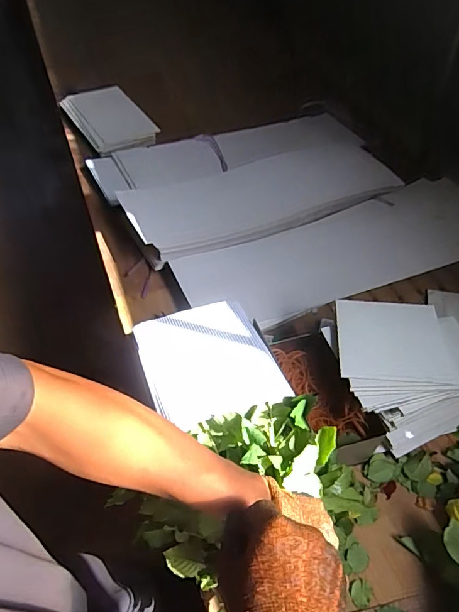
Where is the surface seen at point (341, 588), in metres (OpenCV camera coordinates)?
(0.075, 0.186, 0.240)

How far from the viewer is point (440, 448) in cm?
63.2

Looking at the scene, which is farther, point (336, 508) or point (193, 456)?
point (336, 508)

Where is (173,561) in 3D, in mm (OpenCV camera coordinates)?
(-64, 295, 435)

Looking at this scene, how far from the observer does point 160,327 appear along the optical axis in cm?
62.5

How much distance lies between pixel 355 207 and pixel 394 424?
590 millimetres

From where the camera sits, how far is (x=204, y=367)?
564mm

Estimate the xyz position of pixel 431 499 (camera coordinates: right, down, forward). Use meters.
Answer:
(0.306, 0.290, 0.571)

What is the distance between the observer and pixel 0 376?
290 mm

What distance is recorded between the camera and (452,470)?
591mm

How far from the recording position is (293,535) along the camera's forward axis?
24.8cm

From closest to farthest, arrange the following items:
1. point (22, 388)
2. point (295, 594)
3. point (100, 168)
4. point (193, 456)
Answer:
point (295, 594)
point (22, 388)
point (193, 456)
point (100, 168)

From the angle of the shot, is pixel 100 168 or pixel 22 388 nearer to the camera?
pixel 22 388

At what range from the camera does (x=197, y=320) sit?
0.63 m

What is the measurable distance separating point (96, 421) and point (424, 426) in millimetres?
519

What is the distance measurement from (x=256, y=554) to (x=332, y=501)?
0.23 metres

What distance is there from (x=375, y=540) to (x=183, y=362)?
37.0 cm

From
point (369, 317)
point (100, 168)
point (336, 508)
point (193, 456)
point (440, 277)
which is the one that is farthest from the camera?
point (100, 168)

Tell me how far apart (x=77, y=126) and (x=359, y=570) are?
1.43 meters

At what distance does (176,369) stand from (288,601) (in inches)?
14.82

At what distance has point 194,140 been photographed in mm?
1297

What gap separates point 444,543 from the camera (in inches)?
19.12
